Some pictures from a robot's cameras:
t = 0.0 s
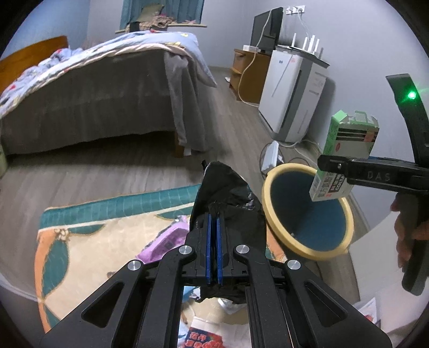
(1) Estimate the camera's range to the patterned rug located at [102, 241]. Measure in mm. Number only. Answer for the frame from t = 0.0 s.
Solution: 234
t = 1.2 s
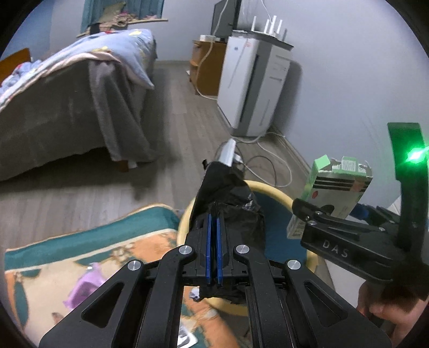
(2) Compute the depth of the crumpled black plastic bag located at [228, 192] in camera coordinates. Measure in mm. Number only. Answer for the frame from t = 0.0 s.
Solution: 170
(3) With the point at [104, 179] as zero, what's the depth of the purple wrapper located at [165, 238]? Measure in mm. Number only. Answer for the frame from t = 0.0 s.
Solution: -369
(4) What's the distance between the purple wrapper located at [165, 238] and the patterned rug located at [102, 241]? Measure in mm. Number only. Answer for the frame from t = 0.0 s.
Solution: 130
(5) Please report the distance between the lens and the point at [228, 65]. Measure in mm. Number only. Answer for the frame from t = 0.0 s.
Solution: 2495
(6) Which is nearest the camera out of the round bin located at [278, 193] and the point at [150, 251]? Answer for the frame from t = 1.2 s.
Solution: point at [150, 251]
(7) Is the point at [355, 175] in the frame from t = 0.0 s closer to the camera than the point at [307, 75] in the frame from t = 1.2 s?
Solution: Yes
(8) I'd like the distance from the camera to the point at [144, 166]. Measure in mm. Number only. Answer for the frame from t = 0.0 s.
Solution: 698
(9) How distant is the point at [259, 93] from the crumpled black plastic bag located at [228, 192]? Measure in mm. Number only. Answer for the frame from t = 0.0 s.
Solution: 1496
